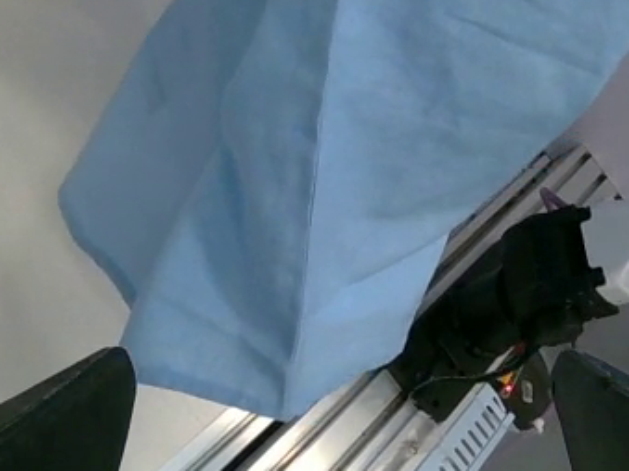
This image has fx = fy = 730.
Tell me how far into the scene the point at (498,375) sits, measured from the camera. No need to be exact. 588 millimetres
Find which of the point at (17,312) and the point at (412,397) lies farther from the camera. The point at (412,397)
The point at (82,336) is less than 930 millimetres from camera, true? Yes
Report the depth value at the point at (370,381). No need to be exact. 538 millimetres
